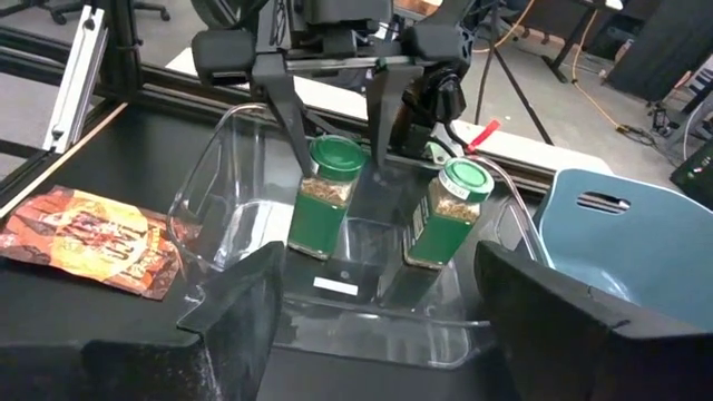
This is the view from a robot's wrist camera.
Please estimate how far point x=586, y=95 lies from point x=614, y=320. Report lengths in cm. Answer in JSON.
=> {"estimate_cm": 436.1}
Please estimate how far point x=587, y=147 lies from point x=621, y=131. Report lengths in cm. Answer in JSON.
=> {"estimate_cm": 73.3}
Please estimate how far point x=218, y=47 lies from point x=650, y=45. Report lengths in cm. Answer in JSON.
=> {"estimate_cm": 477.6}
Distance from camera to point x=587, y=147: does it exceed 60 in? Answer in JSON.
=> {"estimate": true}
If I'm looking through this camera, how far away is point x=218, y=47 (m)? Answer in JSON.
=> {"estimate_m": 0.223}
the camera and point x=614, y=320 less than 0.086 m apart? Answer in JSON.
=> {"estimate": true}
